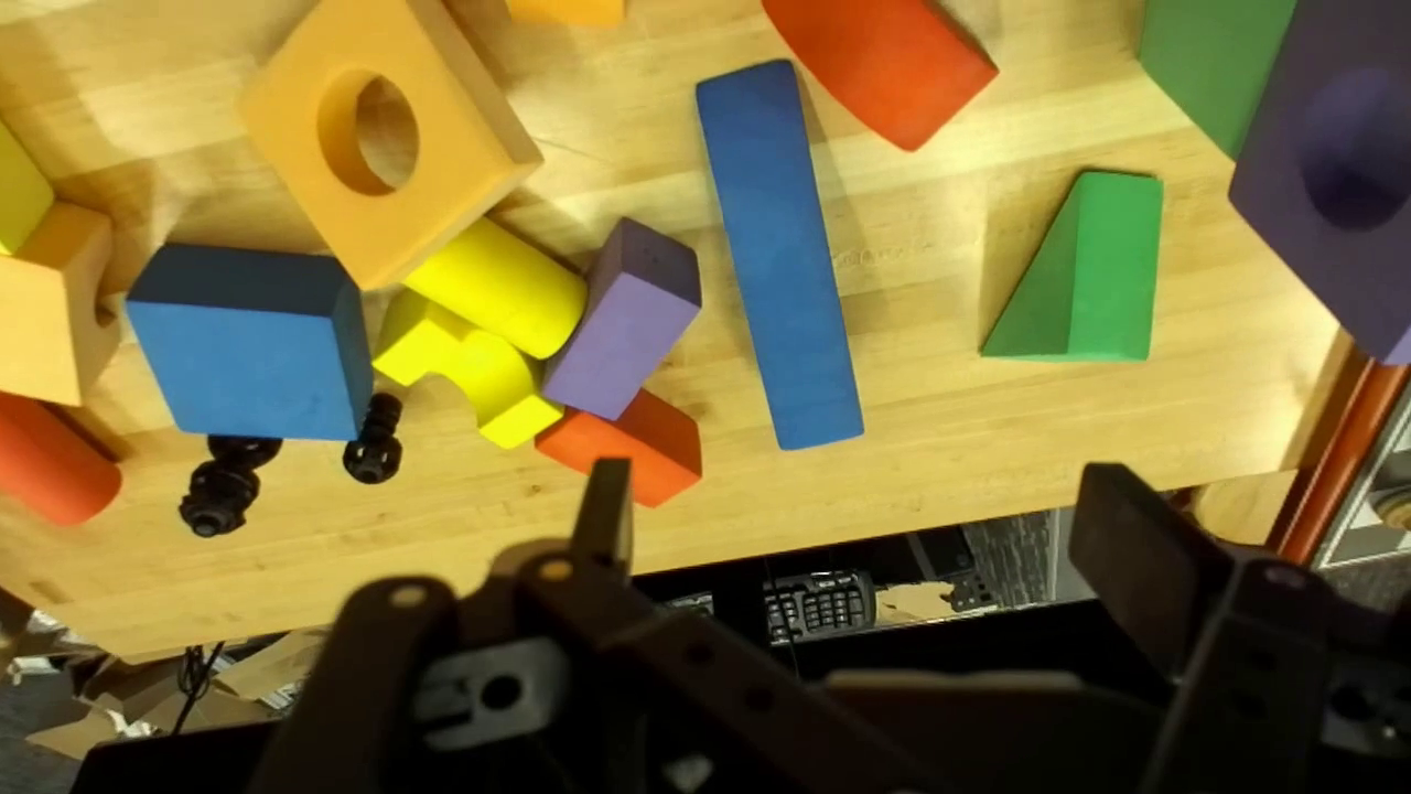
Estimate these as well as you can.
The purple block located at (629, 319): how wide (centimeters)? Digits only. 3.9
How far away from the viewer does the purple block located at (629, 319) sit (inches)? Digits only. 12.6
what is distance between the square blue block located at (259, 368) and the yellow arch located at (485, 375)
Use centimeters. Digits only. 8.8
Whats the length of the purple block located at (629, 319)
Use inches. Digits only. 3.3
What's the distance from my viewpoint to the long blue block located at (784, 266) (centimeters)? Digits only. 30.8
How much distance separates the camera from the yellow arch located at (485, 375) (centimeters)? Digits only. 35.2
